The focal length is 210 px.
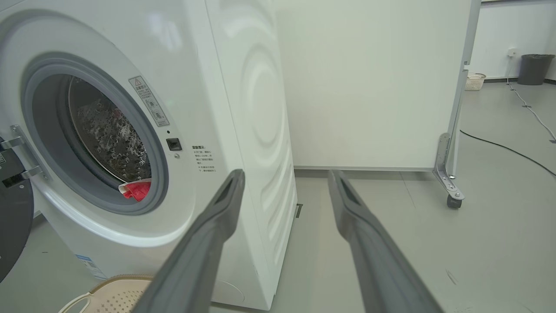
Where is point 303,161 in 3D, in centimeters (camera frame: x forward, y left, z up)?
(104.4, -14.7, 5.1)

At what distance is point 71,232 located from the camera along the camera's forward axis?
1.904ft

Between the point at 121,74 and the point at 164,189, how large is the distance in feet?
0.701

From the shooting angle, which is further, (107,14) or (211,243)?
(107,14)

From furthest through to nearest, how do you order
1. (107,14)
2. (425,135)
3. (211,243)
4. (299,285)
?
(425,135), (299,285), (107,14), (211,243)

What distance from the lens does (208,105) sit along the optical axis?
0.986 feet

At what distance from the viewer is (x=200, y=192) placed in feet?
1.250

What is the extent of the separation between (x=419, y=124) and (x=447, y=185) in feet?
0.883

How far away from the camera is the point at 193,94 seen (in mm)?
297

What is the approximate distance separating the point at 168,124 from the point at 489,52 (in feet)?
11.353

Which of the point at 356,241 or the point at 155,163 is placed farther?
the point at 155,163

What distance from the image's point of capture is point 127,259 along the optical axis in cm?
57.2

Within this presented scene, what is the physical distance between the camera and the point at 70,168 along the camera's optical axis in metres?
0.509

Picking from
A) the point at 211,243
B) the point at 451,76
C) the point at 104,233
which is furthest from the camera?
the point at 451,76

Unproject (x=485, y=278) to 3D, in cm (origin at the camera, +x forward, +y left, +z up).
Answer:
(55.3, -59.4, -30.0)

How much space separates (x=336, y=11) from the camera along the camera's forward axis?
726 mm

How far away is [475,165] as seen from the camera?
39.96 inches

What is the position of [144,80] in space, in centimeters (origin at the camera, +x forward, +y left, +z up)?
(32.5, 19.6, 14.0)

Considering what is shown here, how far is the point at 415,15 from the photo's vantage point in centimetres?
67.4

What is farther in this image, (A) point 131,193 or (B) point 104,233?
(B) point 104,233

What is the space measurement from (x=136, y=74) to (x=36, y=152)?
38.9 cm

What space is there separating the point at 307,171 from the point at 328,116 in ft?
1.214

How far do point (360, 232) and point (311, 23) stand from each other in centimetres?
89.2
